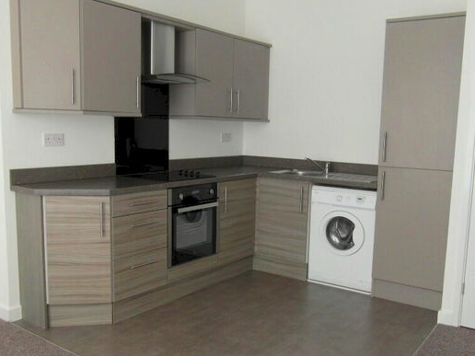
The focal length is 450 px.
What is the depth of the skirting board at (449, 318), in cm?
311.5
